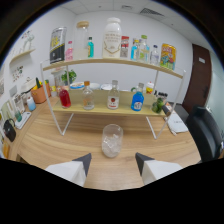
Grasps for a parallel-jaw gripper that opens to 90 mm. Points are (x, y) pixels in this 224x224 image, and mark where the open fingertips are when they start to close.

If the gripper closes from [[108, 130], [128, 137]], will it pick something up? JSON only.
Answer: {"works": false, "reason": "blocked"}

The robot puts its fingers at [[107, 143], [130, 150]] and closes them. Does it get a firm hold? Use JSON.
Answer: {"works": false, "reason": "finger_hits_object"}

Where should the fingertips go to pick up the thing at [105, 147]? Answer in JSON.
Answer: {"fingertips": [[99, 135], [125, 138]]}

